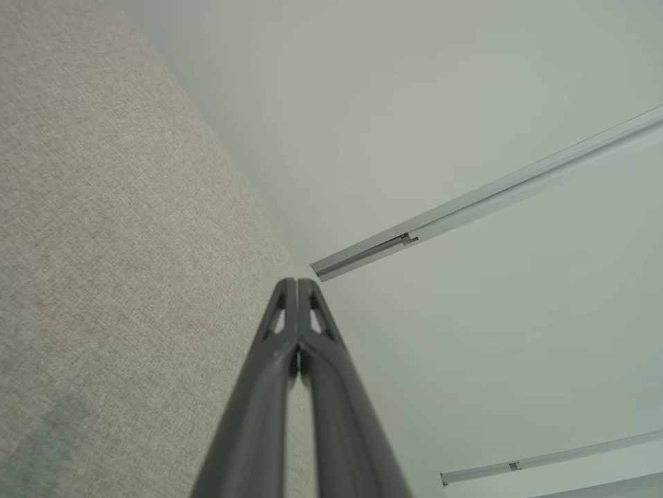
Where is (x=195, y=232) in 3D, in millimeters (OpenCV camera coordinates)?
(-104, -12, 252)

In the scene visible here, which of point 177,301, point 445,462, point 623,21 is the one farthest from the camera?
point 445,462

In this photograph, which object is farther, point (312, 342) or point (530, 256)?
point (530, 256)

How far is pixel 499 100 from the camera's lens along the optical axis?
2.075ft

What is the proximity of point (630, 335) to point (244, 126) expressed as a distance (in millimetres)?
1065

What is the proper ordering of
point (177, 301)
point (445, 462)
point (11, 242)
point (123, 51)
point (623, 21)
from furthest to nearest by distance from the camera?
point (445, 462)
point (623, 21)
point (123, 51)
point (177, 301)
point (11, 242)

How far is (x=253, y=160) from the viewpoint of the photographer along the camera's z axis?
682 millimetres

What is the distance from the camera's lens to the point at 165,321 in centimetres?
18.9

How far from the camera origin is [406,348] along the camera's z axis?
94.7cm

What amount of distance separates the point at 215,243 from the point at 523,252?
0.74 meters

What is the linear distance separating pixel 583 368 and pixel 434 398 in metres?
0.41

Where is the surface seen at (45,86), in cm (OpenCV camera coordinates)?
(-16.9, -9.7, 18.6)

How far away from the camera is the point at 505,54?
1.955 ft

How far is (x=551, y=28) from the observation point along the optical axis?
576mm

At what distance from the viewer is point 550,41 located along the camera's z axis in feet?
1.92

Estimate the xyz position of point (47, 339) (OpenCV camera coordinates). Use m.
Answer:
(-0.121, 0.038, 0.130)

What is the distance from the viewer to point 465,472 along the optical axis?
1214mm

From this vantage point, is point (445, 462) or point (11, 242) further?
point (445, 462)

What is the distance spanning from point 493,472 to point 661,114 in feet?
3.89

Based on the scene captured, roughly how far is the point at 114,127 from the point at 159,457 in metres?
0.21

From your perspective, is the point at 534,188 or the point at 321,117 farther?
the point at 534,188

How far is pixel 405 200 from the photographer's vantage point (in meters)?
0.73

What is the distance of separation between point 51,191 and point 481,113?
2.202 feet
